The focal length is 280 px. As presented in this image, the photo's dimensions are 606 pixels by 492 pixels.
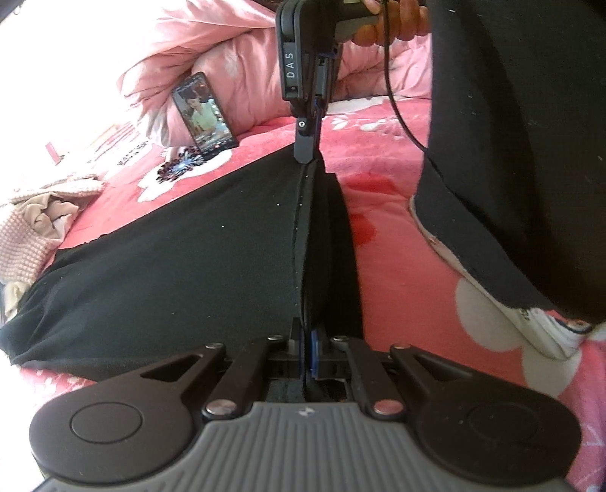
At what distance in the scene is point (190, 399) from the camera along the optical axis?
6.4 centimetres

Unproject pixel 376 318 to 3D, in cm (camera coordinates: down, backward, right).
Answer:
(4.5, -20.4, 5.4)

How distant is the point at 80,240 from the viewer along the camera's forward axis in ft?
1.381

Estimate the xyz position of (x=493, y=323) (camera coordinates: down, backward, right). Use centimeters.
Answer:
(5.3, -18.8, 15.5)

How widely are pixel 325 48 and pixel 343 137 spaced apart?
0.545 ft

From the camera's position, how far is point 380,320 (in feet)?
0.664

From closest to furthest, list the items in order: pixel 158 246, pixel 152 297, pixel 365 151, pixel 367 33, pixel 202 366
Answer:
pixel 202 366
pixel 367 33
pixel 152 297
pixel 158 246
pixel 365 151

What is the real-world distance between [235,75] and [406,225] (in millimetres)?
401

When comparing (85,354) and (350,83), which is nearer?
(85,354)

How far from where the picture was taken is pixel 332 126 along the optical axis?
381 millimetres

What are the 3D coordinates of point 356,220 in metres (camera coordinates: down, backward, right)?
(-0.037, -0.272, 0.051)

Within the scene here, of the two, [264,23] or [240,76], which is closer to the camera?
[264,23]

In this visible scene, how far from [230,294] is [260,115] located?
1.295ft

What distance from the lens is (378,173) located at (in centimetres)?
30.6

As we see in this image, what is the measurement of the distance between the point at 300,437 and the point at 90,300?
309mm

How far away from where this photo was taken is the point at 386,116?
1.218ft

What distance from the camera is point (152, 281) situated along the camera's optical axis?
0.785 ft

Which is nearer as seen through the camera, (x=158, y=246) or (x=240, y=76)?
(x=158, y=246)

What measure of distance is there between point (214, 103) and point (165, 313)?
38.3cm

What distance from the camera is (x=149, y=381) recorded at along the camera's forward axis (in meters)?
0.064

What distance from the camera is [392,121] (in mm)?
354

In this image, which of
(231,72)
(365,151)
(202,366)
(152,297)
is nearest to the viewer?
(202,366)

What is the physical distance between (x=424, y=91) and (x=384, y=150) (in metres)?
0.211
